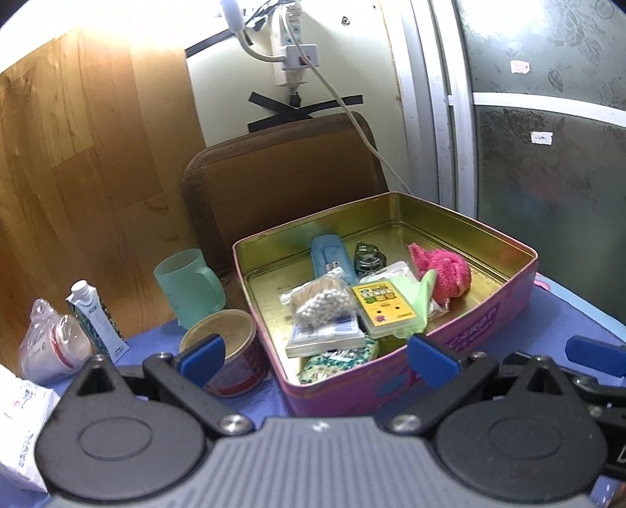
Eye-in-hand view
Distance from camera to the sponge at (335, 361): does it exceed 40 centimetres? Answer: No.
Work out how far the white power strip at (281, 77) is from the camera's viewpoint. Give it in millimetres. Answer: Approx. 389 millimetres.
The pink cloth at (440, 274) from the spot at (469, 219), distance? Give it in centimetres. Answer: Approx. 11.0 centimetres.
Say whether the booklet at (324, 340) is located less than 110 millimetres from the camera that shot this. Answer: No.
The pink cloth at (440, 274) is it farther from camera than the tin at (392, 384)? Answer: Yes.
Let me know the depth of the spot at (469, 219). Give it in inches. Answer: Approx. 14.0 inches.
